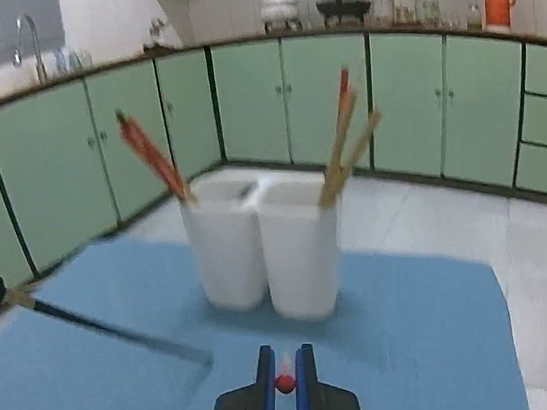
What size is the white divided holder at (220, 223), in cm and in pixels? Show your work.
Physical span ≈ 14.0 cm
Edges: (218, 177), (229, 309)
Span in the image = √((229 − 218)² + (309 − 177)²) = 132 px
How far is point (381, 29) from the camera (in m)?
1.620
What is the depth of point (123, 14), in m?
2.070
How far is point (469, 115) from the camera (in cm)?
163.7
